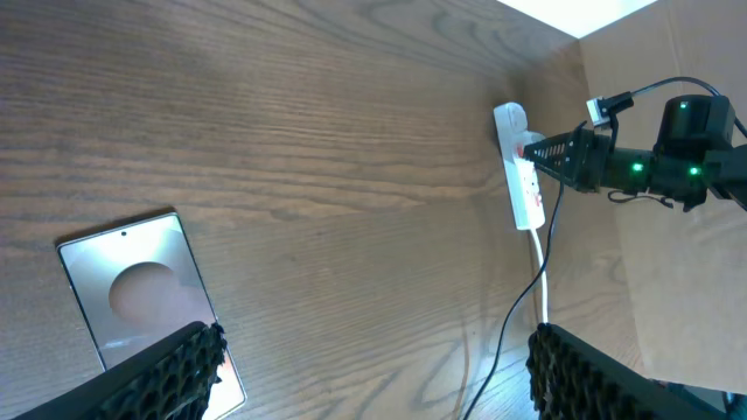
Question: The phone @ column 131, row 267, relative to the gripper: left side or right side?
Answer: left

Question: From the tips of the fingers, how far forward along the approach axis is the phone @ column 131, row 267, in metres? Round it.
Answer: 0.15m

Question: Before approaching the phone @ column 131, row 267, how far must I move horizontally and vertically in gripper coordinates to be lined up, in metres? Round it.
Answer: left: 0.18m, down: 0.08m

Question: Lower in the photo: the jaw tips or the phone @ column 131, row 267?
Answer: the jaw tips

